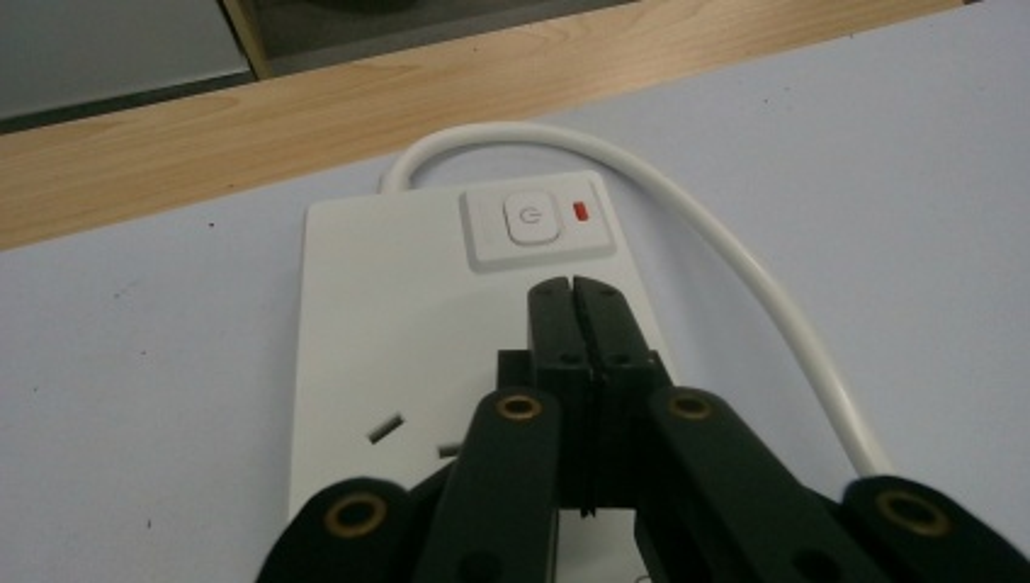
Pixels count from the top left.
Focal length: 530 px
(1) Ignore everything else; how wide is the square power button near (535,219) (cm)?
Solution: 4
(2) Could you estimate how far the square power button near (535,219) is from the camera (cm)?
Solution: 14
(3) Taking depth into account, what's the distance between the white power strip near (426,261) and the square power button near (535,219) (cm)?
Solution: 3
